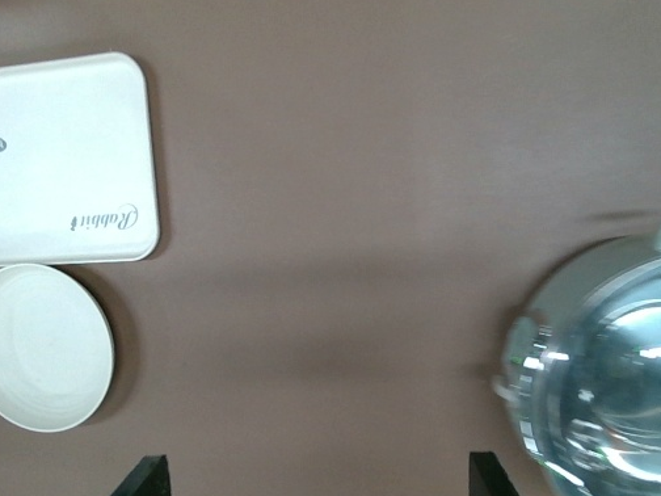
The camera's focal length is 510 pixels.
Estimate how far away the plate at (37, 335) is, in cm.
61.4
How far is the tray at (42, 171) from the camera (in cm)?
56.9
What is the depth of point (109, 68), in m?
0.538
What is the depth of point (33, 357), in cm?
61.0
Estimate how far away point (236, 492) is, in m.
0.578
